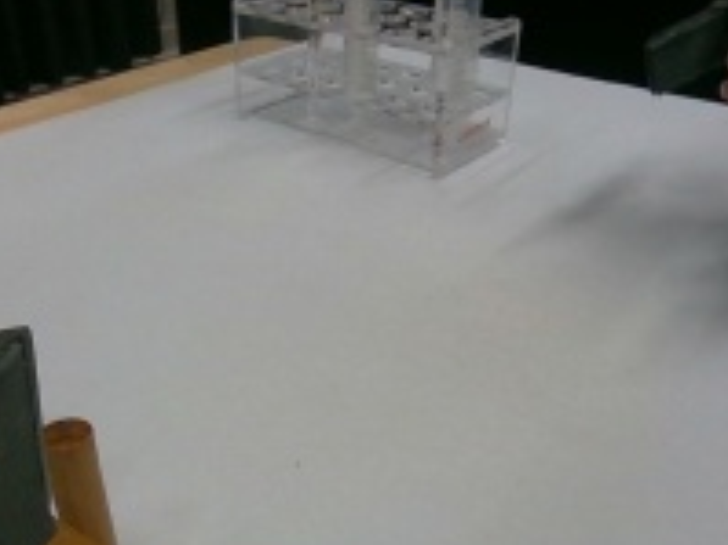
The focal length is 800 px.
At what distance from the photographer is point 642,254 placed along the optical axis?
14.92 inches

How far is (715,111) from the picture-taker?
569mm

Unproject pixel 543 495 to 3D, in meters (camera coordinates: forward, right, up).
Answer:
(0.239, 0.055, -0.068)

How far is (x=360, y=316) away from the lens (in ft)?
1.064

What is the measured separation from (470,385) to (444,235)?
11.9cm

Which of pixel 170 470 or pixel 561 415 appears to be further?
pixel 561 415

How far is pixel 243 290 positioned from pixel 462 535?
15.5 centimetres

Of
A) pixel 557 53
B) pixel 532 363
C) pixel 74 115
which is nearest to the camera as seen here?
pixel 532 363

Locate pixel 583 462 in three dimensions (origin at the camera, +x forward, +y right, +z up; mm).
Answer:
(253, 71, -61)

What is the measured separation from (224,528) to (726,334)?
21.6 cm

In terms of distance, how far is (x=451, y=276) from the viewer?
355 millimetres

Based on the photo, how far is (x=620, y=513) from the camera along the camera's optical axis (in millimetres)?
234

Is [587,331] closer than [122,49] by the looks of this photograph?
Yes

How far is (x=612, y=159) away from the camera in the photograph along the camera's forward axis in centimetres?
48.2

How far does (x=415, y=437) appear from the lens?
0.858ft

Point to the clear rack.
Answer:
(371, 74)

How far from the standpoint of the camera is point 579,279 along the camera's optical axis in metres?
0.356

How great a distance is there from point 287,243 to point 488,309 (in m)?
0.103
